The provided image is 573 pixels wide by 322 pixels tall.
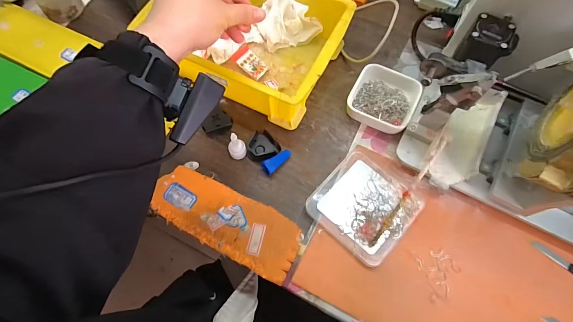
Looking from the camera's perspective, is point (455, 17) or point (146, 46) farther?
point (455, 17)

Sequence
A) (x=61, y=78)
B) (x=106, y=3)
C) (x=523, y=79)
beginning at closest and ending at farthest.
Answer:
(x=61, y=78), (x=523, y=79), (x=106, y=3)

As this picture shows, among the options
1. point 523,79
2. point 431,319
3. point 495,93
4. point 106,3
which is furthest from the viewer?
point 106,3

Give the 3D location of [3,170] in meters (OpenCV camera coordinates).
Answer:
(-0.195, 0.006, 0.220)

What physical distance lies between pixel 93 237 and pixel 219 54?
0.305m

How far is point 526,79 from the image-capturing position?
42.8cm

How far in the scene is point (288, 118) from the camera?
415 millimetres

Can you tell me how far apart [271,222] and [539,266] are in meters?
0.304

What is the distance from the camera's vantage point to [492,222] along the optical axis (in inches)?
14.72

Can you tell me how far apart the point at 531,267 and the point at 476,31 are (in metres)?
0.269

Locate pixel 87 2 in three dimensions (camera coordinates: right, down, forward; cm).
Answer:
(-32.2, -25.6, 51.7)

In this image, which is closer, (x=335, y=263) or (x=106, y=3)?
(x=335, y=263)

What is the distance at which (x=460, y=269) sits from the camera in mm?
355

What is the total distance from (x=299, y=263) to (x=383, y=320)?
104mm

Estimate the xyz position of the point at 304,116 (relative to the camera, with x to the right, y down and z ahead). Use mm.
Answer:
(25, -60, 432)

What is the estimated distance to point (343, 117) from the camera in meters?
0.434

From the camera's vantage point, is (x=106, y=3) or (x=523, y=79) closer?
(x=523, y=79)

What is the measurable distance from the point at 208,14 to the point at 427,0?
0.364 m

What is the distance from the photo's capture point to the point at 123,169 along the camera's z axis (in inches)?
9.71

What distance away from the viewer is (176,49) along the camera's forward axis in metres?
0.279

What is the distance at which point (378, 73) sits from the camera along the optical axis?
17.45 inches

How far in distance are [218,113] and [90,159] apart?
0.204 metres

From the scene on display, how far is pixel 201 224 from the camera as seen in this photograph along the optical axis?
14.54 inches
